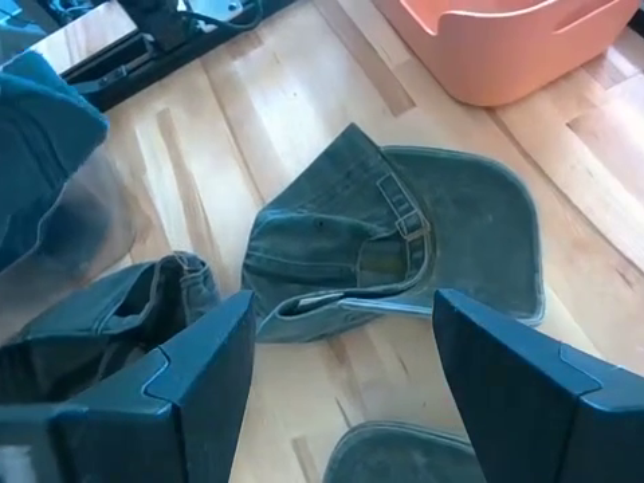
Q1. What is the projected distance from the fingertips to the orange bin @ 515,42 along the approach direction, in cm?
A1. The orange bin @ 515,42: 22.3cm.

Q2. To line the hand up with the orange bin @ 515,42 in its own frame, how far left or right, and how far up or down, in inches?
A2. It's 5.0in to the right and 3.1in up.

